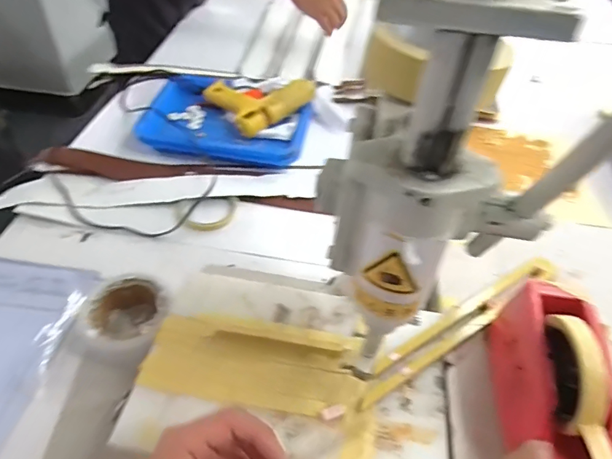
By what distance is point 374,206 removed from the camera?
0.279 metres

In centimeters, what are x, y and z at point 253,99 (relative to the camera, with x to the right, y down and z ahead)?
(-9.3, -22.9, 78.5)

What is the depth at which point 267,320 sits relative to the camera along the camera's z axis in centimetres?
49.1

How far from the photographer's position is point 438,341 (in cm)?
47.8

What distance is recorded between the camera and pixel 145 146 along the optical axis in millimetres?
728

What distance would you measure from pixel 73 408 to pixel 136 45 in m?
0.875

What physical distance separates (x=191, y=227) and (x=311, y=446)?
360mm

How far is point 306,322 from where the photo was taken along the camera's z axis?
49.2 cm

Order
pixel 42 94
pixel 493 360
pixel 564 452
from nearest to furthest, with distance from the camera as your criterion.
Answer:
1. pixel 564 452
2. pixel 493 360
3. pixel 42 94

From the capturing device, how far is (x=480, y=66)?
0.672 ft

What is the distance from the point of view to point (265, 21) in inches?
41.70

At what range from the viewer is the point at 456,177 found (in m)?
0.252

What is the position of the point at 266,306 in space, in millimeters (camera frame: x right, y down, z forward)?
(-44, 86, 500)

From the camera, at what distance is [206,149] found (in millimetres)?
735

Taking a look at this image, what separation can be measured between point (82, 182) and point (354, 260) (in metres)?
0.529

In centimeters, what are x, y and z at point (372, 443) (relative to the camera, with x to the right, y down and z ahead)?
(5.9, 19.2, 41.0)

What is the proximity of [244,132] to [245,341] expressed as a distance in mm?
396

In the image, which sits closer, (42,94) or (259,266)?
(259,266)

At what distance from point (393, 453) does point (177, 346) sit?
0.230 meters

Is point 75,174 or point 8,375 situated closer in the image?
point 8,375

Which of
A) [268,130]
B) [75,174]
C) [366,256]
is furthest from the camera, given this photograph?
[268,130]

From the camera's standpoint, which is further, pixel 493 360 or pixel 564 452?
pixel 493 360

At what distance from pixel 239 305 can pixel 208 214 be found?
212 millimetres
